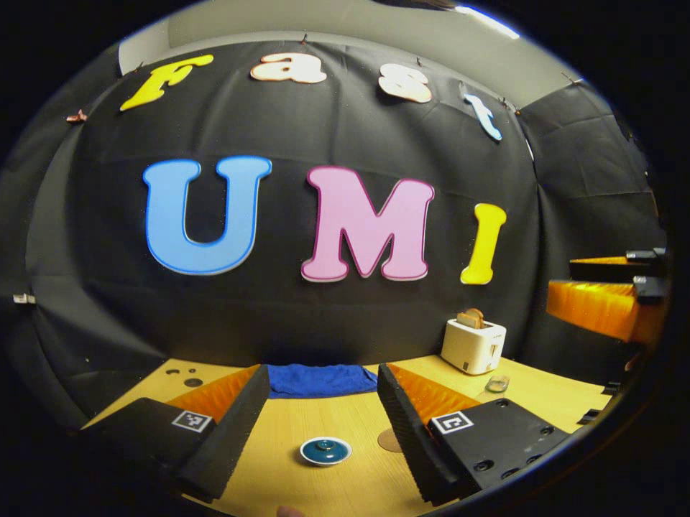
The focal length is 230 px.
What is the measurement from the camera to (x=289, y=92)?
48.0 centimetres

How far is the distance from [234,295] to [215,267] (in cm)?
9.3

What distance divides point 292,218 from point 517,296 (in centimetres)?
94.5

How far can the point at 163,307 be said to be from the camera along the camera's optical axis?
461 mm

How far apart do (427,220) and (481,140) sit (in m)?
0.458

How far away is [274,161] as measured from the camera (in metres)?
0.491

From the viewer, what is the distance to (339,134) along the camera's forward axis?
535 millimetres

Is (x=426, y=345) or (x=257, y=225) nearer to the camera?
(x=257, y=225)

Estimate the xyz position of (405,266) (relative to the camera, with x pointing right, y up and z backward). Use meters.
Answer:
(0.168, -0.023, -0.628)

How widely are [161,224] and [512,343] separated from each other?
144.1 cm

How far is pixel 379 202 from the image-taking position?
0.585 m

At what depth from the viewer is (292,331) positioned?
0.581m

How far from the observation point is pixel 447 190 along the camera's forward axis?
633 mm

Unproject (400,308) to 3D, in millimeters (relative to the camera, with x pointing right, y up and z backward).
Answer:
(164, -164, -655)

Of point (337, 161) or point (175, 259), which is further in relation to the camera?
point (337, 161)

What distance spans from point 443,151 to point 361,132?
273mm

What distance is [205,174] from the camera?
0.438 metres

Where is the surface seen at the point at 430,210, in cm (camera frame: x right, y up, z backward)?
(24.7, 15.6, -63.0)

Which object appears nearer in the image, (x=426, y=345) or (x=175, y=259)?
(x=175, y=259)

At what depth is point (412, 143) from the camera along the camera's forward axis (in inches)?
23.13

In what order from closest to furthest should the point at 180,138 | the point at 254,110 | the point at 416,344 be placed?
the point at 180,138 < the point at 254,110 < the point at 416,344

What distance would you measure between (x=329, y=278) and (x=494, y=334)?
0.519 m

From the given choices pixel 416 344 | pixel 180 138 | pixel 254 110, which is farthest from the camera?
pixel 416 344
